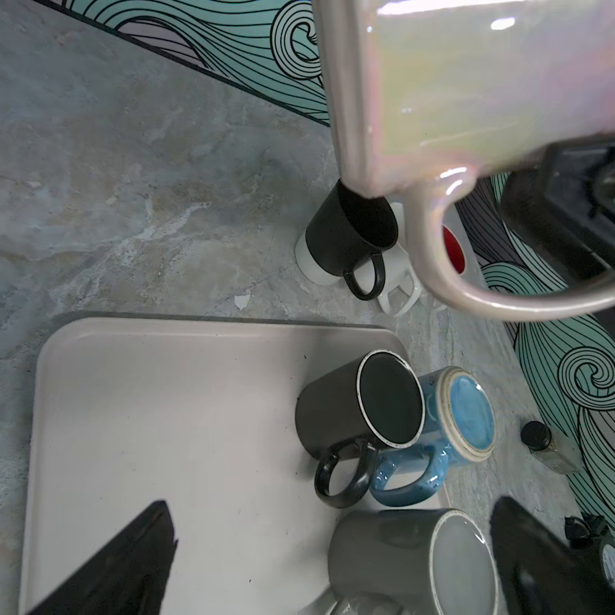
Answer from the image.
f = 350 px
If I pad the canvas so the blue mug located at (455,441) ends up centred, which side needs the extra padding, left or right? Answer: Right.
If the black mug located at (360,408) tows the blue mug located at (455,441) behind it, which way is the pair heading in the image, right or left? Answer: Left.
